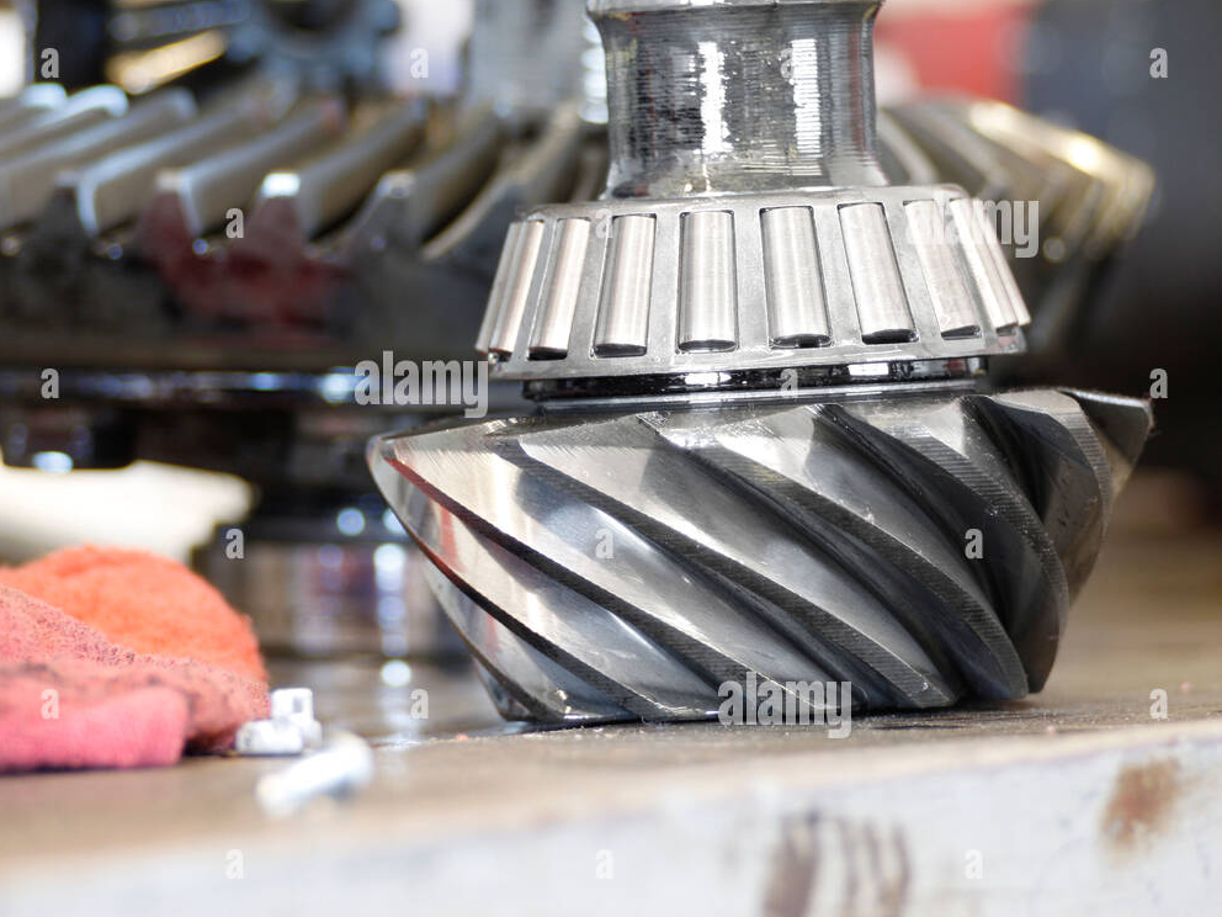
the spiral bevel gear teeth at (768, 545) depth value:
30 cm
